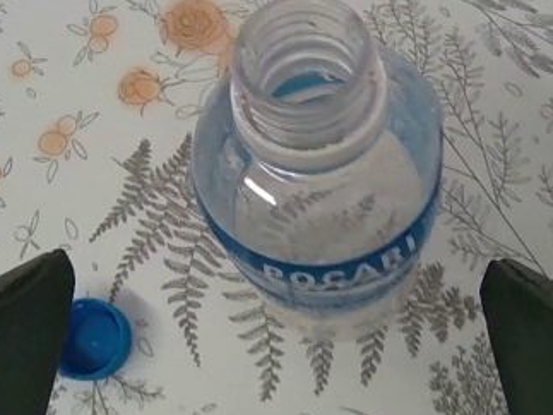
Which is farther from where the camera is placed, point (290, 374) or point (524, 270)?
point (290, 374)

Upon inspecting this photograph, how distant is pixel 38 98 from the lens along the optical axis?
0.303m

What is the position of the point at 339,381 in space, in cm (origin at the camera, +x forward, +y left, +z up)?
(25.3, -2.4, -6.5)

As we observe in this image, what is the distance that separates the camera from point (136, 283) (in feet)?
0.893

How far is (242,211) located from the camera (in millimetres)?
149

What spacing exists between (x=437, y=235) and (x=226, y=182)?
140 millimetres

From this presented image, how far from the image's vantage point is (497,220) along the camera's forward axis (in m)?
0.267

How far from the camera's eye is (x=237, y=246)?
15.6 cm

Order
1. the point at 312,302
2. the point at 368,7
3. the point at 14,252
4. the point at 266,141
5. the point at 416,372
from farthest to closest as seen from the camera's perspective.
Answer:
the point at 368,7, the point at 14,252, the point at 416,372, the point at 312,302, the point at 266,141

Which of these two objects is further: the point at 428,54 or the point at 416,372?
the point at 428,54

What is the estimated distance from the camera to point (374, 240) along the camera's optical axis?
146 millimetres

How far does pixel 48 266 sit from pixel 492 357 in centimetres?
17.5

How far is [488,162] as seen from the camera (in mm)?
275

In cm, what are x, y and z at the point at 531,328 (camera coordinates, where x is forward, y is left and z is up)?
(12.2, -4.6, -2.2)

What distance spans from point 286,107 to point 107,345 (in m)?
0.171

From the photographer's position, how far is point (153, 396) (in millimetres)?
258

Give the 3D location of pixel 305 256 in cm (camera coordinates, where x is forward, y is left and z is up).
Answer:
(14.8, -0.6, -1.1)

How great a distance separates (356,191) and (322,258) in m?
0.018

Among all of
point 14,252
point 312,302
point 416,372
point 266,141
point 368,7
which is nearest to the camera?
point 266,141

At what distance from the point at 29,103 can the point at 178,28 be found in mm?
75

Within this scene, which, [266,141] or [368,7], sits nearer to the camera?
[266,141]

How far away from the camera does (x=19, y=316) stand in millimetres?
122

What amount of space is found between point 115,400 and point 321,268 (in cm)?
14.4
